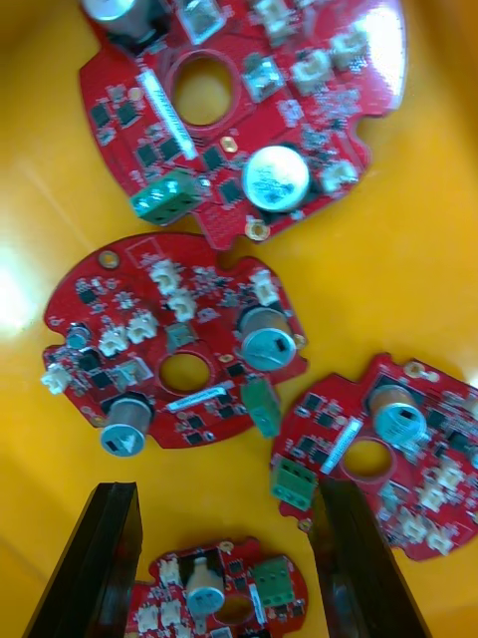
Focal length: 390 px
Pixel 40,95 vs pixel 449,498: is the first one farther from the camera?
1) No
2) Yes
1) No
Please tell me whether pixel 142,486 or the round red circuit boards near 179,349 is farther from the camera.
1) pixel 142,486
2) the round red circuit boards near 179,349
1) pixel 142,486
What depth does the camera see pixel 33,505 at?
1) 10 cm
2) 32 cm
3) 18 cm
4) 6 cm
3) 18 cm
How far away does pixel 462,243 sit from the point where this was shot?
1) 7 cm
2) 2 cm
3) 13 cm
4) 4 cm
3) 13 cm
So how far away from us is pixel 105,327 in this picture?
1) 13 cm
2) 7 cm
1) 13 cm
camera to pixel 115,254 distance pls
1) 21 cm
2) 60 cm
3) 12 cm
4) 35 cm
3) 12 cm
